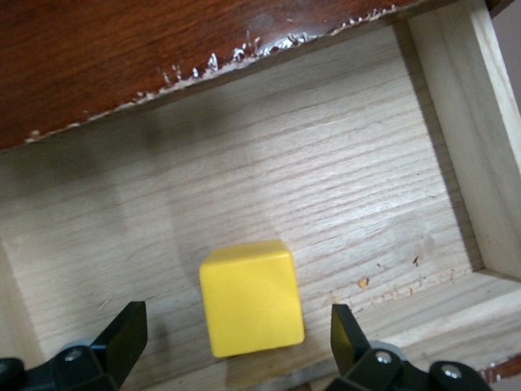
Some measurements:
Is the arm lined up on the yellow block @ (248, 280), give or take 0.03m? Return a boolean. true
